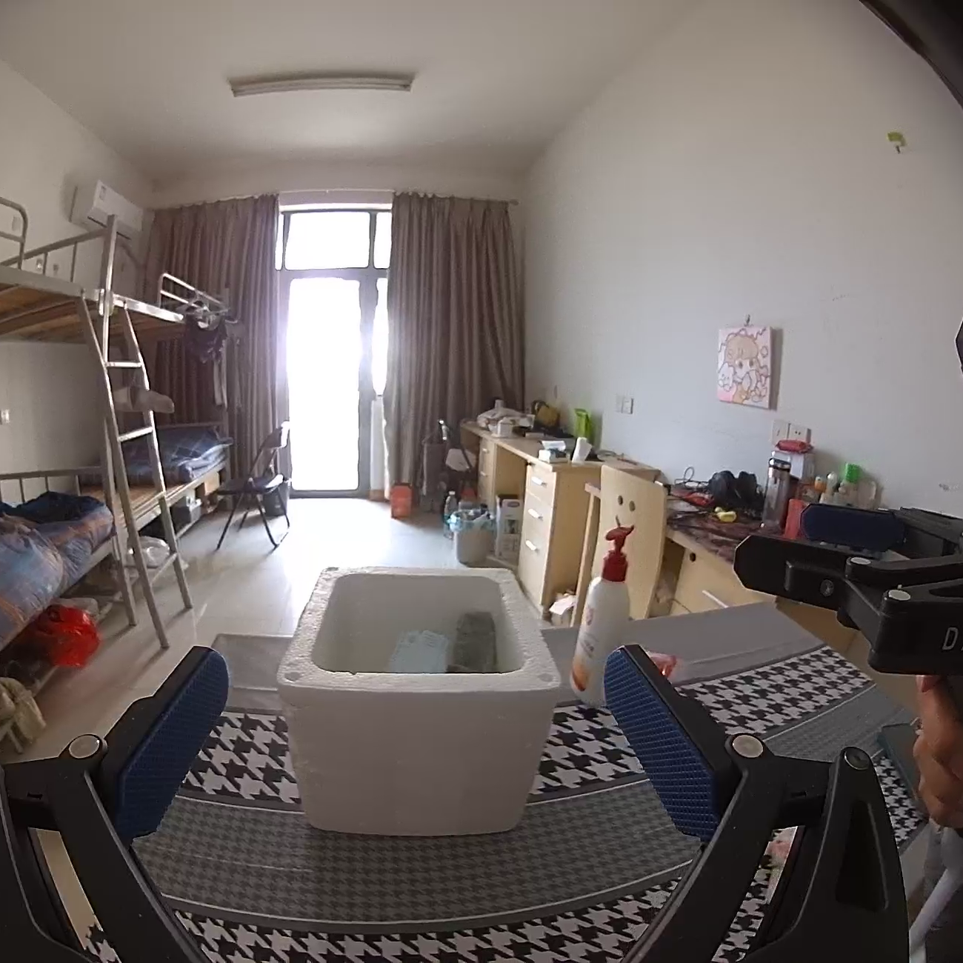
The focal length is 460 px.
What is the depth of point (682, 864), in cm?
23.3
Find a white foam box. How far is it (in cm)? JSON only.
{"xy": [417, 747], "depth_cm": 25.9}
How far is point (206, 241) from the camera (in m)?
3.077
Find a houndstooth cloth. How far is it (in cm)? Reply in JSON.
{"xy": [411, 881], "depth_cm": 25.1}
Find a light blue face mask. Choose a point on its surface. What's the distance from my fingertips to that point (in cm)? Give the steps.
Where the fingertips would meet: at (414, 635), depth ≈ 13.1 cm
Light blue face mask: at (420, 651), depth ≈ 32.9 cm
Forward = object depth - fingertip depth = 32.9 - 13.1 = 19.8 cm
Right of the fingertips ≈ 0.4 cm
Down from the fingertips ≈ 6.6 cm
Straight-line distance = sqrt(forward^2 + right^2 + down^2) = sqrt(19.8^2 + 0.4^2 + 6.6^2) = 20.9 cm
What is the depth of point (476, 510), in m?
2.794
